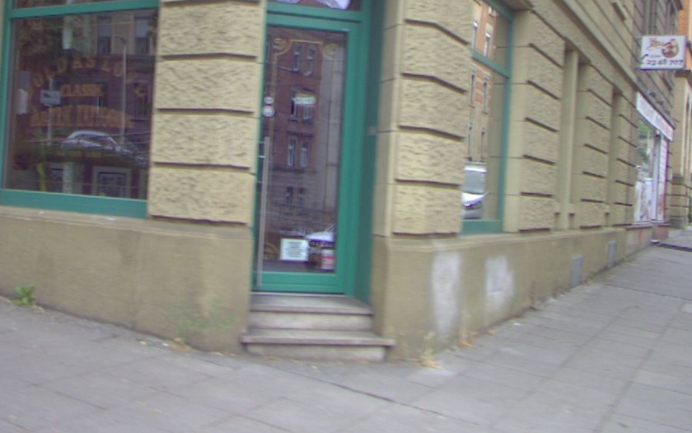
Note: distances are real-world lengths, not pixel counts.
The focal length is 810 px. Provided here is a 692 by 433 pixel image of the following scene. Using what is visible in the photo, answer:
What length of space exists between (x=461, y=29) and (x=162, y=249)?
2.91m

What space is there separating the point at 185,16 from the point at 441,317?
293cm

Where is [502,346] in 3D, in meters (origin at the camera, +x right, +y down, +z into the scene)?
(1.29, 1.05, 7.06)

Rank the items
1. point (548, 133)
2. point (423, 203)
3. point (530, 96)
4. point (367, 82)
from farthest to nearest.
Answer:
1. point (548, 133)
2. point (530, 96)
3. point (367, 82)
4. point (423, 203)

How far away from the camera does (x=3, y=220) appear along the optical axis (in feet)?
21.3

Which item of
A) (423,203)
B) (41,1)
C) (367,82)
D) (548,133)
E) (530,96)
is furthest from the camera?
(548,133)

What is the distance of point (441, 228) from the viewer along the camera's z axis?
6.45 meters

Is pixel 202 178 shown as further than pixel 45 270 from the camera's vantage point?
No

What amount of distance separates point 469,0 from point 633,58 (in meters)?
10.6

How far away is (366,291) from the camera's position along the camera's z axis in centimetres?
654

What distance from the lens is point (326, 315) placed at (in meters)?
6.16

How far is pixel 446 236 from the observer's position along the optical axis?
6.70m

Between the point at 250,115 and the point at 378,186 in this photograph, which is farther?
the point at 378,186

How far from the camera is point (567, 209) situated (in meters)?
11.1

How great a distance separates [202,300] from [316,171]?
5177mm

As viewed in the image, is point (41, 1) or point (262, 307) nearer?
point (262, 307)

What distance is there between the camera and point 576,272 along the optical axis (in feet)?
37.4

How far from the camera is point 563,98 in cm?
1075

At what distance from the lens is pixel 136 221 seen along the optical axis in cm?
610

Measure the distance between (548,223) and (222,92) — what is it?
538 cm

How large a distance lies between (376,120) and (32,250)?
2953 millimetres

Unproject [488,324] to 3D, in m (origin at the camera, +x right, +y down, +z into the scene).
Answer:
(1.30, 0.95, 7.71)

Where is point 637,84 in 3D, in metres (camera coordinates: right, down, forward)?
(5.53, -2.45, 16.15)
